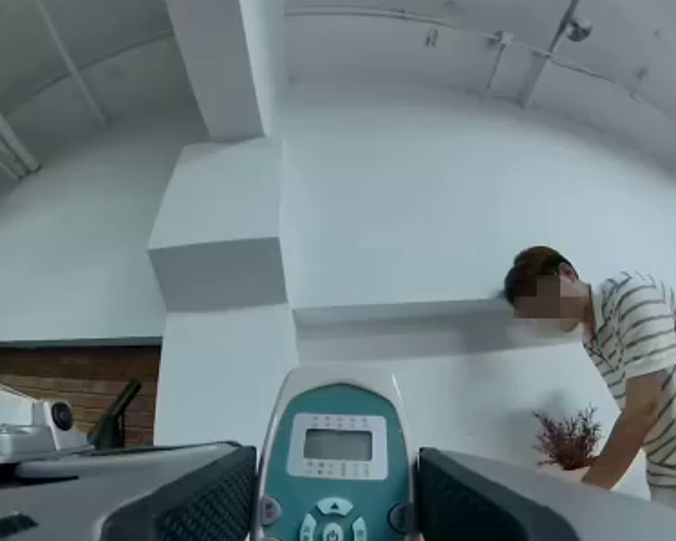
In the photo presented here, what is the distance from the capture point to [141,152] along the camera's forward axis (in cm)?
136.4

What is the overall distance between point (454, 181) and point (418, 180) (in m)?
0.178

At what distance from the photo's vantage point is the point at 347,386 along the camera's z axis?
0.329 ft

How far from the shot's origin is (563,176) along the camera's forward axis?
53.61 inches

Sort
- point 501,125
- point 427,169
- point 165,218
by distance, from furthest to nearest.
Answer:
point 501,125
point 427,169
point 165,218

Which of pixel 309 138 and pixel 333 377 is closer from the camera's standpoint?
pixel 333 377

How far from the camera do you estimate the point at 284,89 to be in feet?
5.176

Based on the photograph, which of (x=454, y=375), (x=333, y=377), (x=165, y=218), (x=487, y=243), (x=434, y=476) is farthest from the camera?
(x=487, y=243)

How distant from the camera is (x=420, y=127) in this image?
4.763ft

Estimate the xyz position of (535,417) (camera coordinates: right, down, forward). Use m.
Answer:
(0.771, 0.535, 0.816)

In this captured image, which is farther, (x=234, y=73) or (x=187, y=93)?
(x=187, y=93)

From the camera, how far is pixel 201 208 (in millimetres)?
824

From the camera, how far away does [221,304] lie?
81.7 centimetres

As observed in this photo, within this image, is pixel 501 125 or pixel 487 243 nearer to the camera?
pixel 487 243

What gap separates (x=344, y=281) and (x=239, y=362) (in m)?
0.422

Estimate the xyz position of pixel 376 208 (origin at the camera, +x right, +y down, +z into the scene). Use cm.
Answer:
(15.4, -24.7, 109.1)

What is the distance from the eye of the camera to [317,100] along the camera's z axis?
61.95 inches

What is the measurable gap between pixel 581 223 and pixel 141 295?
6.695 feet

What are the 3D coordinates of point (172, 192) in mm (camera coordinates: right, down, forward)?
(-570, -286, 871)

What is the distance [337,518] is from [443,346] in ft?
3.308

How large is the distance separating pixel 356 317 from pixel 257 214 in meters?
0.481

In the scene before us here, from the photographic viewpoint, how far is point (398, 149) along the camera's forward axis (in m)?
1.320

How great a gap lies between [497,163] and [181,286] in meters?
1.575
